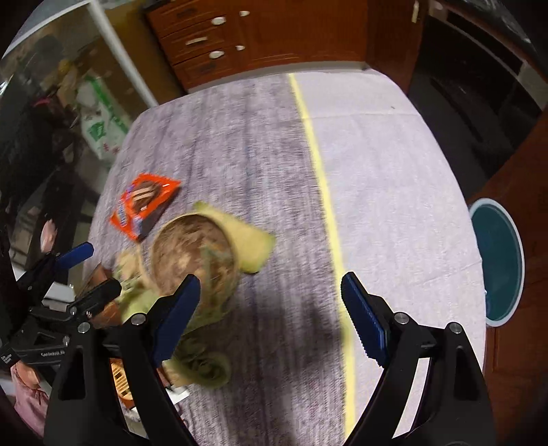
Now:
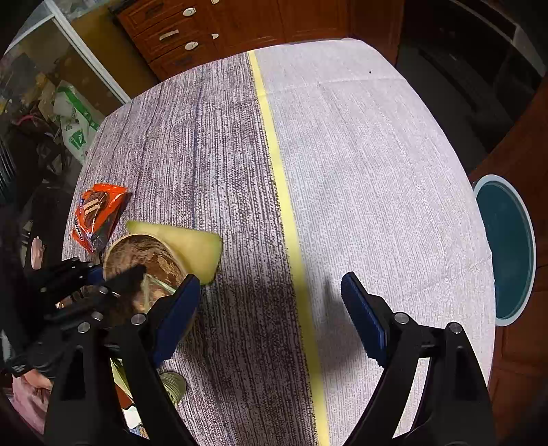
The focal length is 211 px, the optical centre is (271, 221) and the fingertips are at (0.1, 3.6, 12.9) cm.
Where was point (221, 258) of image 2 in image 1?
[275, 248]
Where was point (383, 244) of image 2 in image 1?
[399, 244]
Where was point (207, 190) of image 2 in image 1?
[261, 192]
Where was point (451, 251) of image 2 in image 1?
[449, 254]
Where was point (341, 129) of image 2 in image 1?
[370, 155]
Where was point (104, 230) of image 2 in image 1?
[150, 218]
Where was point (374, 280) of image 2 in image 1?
[391, 271]
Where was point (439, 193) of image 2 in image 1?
[442, 210]
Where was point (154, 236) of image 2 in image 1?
[215, 220]
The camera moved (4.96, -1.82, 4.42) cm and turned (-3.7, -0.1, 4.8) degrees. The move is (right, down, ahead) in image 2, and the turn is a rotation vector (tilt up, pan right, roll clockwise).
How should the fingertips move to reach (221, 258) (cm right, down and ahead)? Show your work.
In image 1: (275, 248)
Lens distortion: small
Without the rotation = (275, 248) rotated by (3.7, 0.1, -4.8) degrees = (277, 234)
Disparity in x = 277 − 221 = 56 px
Pixels from centre = 277 − 271 = 6 px
Depth = (focal length × move right − pixels from centre × move ahead) / disparity = (211 × 4.96 − 6 × 4.42) / 56 = (1046.56 − 26.52) / 56 = 1020.04 / 56 = 18.2 cm
Right of the camera = (x − centre x) × depth / focal length = (221 − 271) × 18.2 / 211 = -4.3 cm
Down from the camera = (y − centre y) × depth / focal length = (258 − 221) × 18.2 / 211 = 3.2 cm
From the fingertips = (right, down, depth) − fingertips = (-4.3, 3.2, 18.2) − (0.1, 3.6, 12.9) = (-4.4, -0.4, 5.3) cm
Is that point where the fingertips would close? no
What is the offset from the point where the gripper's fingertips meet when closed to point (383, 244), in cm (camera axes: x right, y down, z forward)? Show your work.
In image 1: (399, 244)
Lens distortion: large, but it mostly cancels out here
Without the rotation = (399, 244) rotated by (3.7, 0.1, -4.8) degrees = (400, 220)
Disparity in y = 220 − 244 = -24 px
Pixels from centre = 220 − 221 = -1 px
Depth = (focal length × move down − pixels from centre × move ahead) / disparity = (211 × (-1.82) − (-1) × 4.42) / (-24) = (-384.02 − (-4.42)) / (-24) = -379.6 / (-24) = 15.8 cm
Right of the camera ≈ 9.3 cm
Down from the camera ≈ 1.9 cm
From the fingertips = (right, down, depth) − fingertips = (9.3, 1.9, 15.8) − (0.1, 3.6, 12.9) = (9.2, -1.7, 2.9) cm
Is that point where the fingertips would close? no
